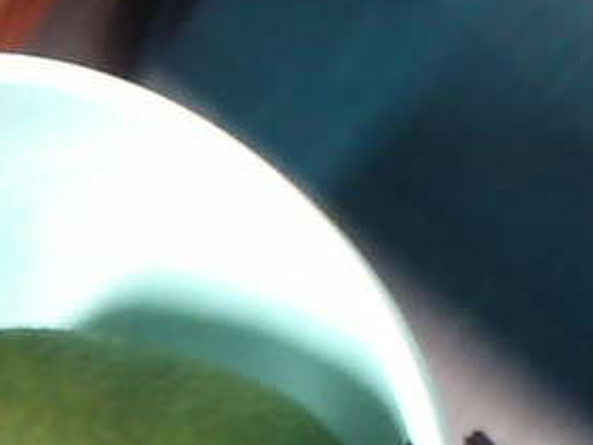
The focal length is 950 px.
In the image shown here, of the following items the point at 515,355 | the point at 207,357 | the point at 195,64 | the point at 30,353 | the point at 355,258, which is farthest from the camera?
the point at 195,64

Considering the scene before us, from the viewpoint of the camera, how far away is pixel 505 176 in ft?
0.773

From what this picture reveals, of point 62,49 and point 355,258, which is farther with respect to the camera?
point 62,49

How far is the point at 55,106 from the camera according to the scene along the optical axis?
0.393ft

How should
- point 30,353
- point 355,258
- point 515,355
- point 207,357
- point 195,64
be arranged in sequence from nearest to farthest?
point 355,258, point 30,353, point 207,357, point 515,355, point 195,64

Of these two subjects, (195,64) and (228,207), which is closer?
(228,207)

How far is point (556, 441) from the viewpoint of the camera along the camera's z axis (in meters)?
0.226

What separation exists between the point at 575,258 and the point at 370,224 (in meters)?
0.053

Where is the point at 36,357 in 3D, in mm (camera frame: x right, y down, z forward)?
(-31, 17, 123)

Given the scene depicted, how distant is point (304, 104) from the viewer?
25.4cm

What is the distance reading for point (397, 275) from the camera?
24.1 cm

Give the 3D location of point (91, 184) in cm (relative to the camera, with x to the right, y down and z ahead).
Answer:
(-2.8, -0.5, 14.1)

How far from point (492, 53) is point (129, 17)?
100mm

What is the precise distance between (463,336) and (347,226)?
0.136ft

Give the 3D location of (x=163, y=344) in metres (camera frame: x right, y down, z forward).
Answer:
(-0.020, 0.019, 0.152)

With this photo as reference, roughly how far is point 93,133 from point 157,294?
3.0 cm

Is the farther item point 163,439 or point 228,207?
point 228,207

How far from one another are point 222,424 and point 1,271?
0.168 ft

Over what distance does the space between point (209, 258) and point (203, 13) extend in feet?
0.453

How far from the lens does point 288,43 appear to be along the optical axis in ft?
0.846

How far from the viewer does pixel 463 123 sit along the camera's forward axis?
0.789 ft

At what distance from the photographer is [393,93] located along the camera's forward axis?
247mm

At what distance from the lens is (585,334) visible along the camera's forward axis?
0.224 meters
